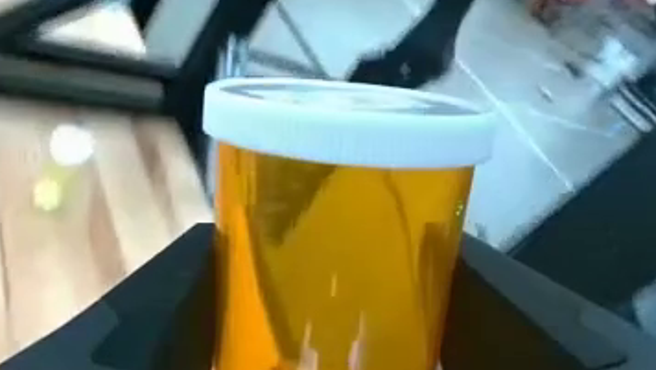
What depth does the camera see the spot at (538, 32) at? I need it in m. Digits only. 5.274
Let me check the distance from the spot at (538, 32) to the orange medicine bottle at pixel (339, 308). I need it in m. Digits only. 5.659
What is the depth separation between the orange medicine bottle at pixel (339, 308) and the spot at (467, 91), the farther of the two? I need it in m. Digits only. 3.730
Which is farther away in this picture, the spot at (445, 10) or the spot at (415, 345)? spot at (445, 10)
Which is closer: the spot at (575, 2), the spot at (376, 335)? spot at (376, 335)
Work out how far the spot at (15, 339) is from the camera's viewpoint. I need it in m. Digits only. 0.337
Measure how far the spot at (445, 10) and the spot at (15, 339) are from each other. I need it in m. Digits only. 0.506
What distance separates the spot at (415, 345) from the spot at (467, 91)? I need it in m. Digits only. 3.868
